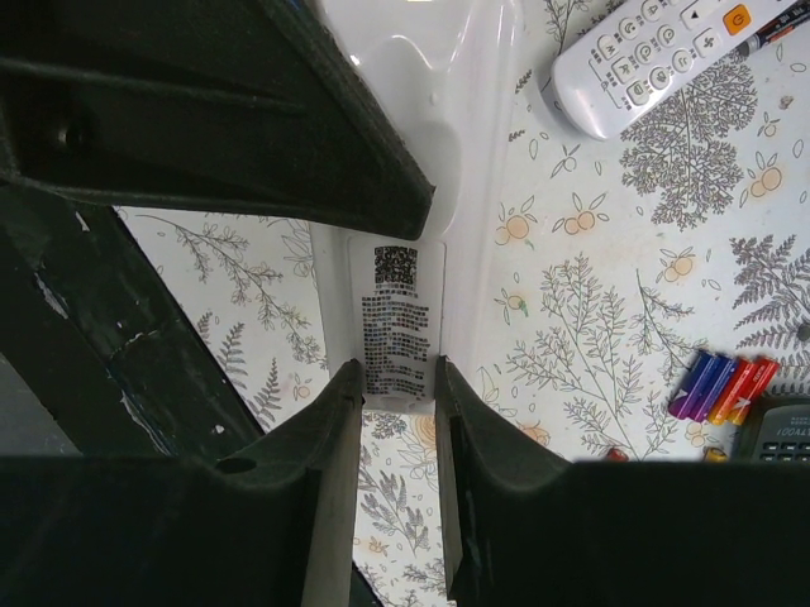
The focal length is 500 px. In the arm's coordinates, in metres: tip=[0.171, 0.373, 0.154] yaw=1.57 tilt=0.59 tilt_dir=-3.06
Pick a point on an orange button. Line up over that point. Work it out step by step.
Orange button: at (737, 19)
Going straight down, the gripper lands at: (400, 372)
Offset right in the image ≈ 0.140 m
Offset up in the image ≈ 0.122 m
Image right, in the arm's axes = (cos(yaw), sin(yaw)) = (cos(1.57), sin(1.57)) = (0.001, 1.000)
Image up, in the arm's axes = (-sin(yaw), cos(yaw)) = (-1.000, 0.001)
Move = offset right × image right + offset up × image up = 0.140 × (0.001, 1.000) + 0.122 × (-1.000, 0.001) = (-0.122, 0.140) m
Target = tip + move = (0.171, 0.373) + (-0.122, 0.140) = (0.049, 0.513) m
Length of the move = √((-0.122)² + 0.140²) = 0.186 m
Already lined up (within 0.02 m)? 0.186 ≥ 0.02, so no
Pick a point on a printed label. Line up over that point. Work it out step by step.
Printed label: at (399, 323)
Going straight down, the gripper lands at: (400, 372)
Offset right in the image ≈ 0.000 m
Offset up in the image ≈ 0.018 m
Image right, in the arm's axes = (cos(yaw), sin(yaw)) = (cos(1.57), sin(1.57)) = (0.001, 1.000)
Image up, in the arm's axes = (-sin(yaw), cos(yaw)) = (-1.000, 0.001)
Move = offset right × image right + offset up × image up = 0.000 × (0.001, 1.000) + 0.018 × (-1.000, 0.001) = (-0.018, 0.000) m
Target = tip + move = (0.171, 0.373) + (-0.018, 0.000) = (0.153, 0.373) m
Length of the move = √((-0.018)² + 0.000²) = 0.018 m
Already lined up (within 0.02 m)? 0.018 < 0.02, so yes
